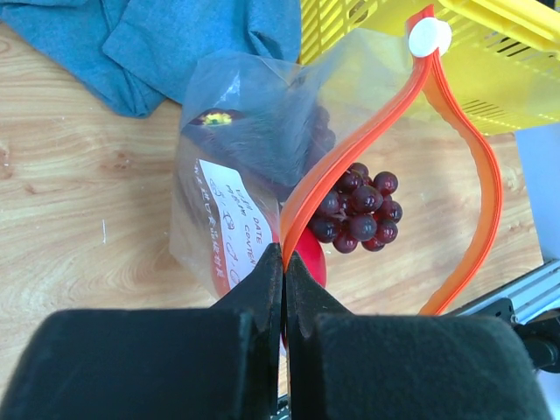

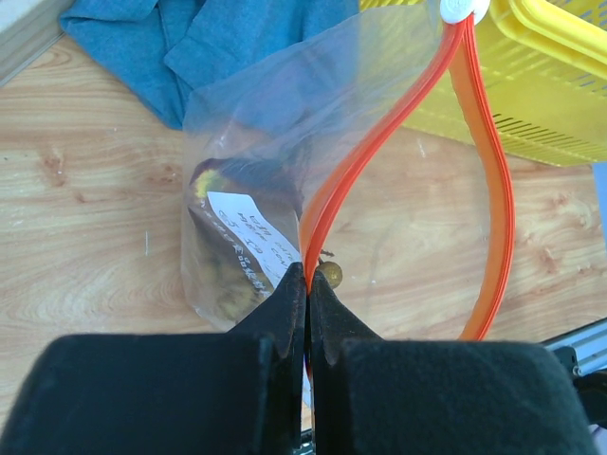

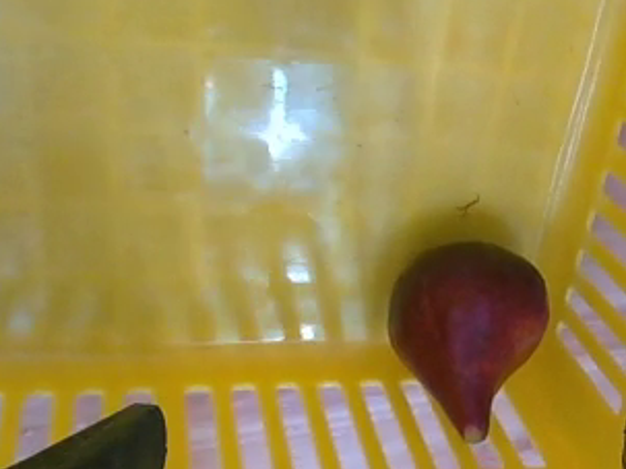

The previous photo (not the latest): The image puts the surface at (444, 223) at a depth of 48.1 cm.
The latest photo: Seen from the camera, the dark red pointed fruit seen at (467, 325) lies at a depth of 23.3 cm.
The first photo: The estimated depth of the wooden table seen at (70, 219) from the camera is 29.6 cm.
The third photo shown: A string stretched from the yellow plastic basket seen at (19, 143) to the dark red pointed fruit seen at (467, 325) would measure 13.3 cm.
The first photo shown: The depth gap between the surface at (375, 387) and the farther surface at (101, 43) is 26.8 cm.
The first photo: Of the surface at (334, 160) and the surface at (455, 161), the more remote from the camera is the surface at (455, 161).
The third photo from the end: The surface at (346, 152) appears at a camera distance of 11.9 cm.
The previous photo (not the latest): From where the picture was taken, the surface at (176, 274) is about 34.2 cm away.
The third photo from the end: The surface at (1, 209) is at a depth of 27.4 cm.
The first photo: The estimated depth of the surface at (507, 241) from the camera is 59.9 cm.
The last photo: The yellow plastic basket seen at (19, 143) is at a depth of 23.0 cm.
